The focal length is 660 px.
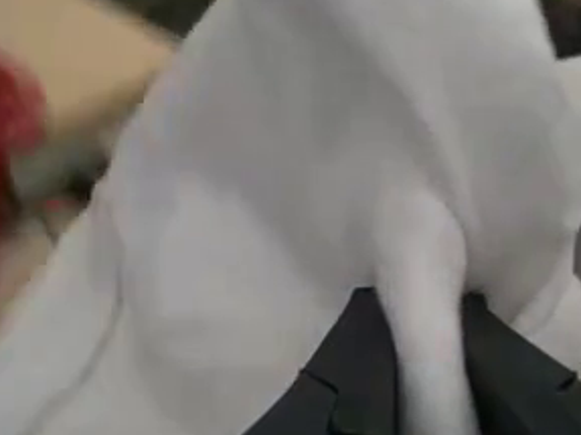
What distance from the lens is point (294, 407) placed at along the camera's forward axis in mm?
68

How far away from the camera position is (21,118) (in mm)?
487

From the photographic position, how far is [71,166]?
2.667 ft

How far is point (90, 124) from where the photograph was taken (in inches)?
34.94

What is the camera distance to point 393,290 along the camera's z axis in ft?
0.324

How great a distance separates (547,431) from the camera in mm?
60
